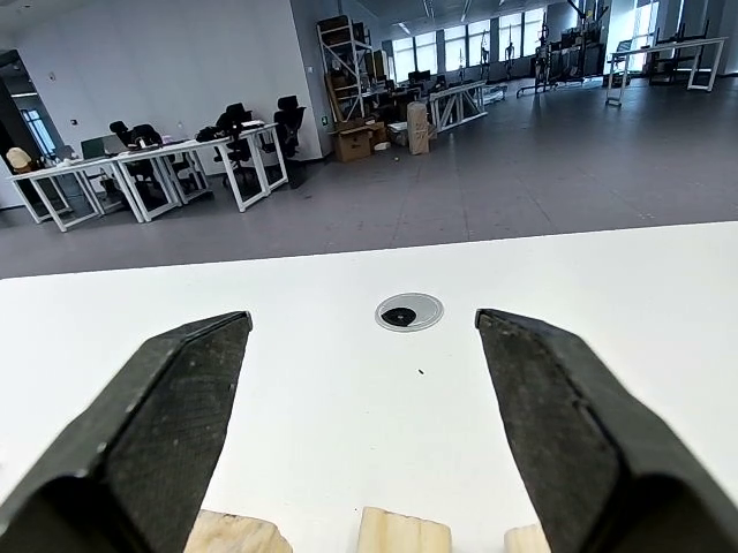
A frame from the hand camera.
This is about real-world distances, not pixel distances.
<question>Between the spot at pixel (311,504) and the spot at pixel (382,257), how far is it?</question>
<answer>~26.9 centimeters</answer>
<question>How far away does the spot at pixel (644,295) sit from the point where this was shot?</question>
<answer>~26.4 centimeters</answer>
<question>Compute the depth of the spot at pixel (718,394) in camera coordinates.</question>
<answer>~18.6 centimeters</answer>
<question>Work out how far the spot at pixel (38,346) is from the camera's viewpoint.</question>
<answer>~36.2 centimeters</answer>
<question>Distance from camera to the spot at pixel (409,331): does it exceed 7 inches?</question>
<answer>yep</answer>
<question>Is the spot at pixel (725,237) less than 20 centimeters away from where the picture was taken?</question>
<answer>nope</answer>
